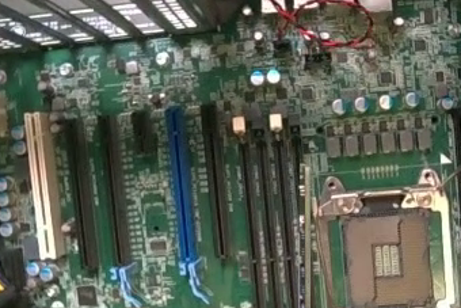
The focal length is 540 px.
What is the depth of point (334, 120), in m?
0.312
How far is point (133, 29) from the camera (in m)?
0.298
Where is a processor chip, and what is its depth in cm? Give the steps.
Pixel: (389, 274)
Opposite edges: (346, 264), (428, 258)
Apparent span = sqrt((428 - 346)**2 + (264 - 258)**2) = 82 px
True span ~ 4.9 cm
Depth = focal length * true span / apparent span = 540 * 4.9 / 82 = 32.3 cm
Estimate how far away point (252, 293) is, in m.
0.320
